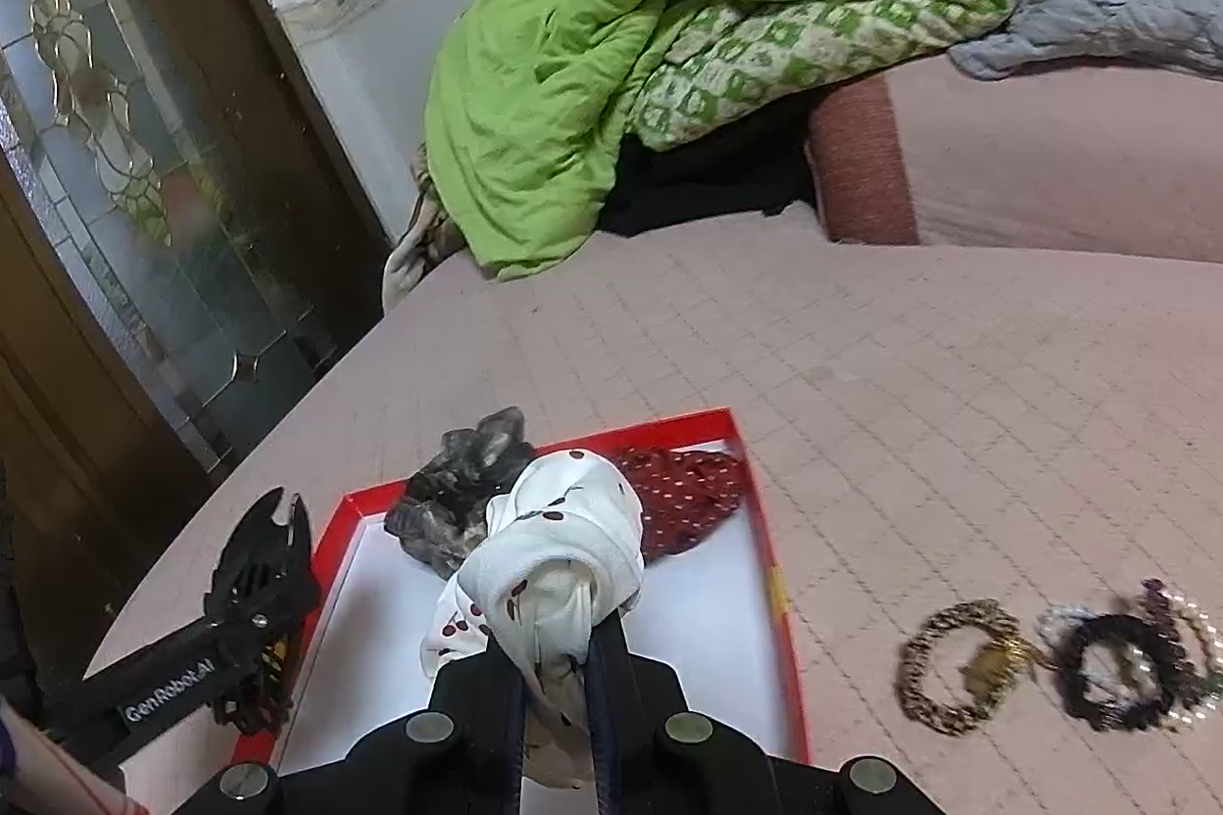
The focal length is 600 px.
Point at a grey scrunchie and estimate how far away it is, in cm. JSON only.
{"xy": [460, 474], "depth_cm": 33.6}
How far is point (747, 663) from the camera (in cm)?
23.6
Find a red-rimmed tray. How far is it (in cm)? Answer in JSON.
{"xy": [760, 503], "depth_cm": 26.9}
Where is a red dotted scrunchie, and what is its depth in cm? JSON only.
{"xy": [690, 499], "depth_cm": 28.3}
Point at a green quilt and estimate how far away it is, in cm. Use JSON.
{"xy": [656, 23], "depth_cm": 56.1}
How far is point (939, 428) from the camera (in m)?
0.300
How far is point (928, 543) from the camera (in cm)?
25.0
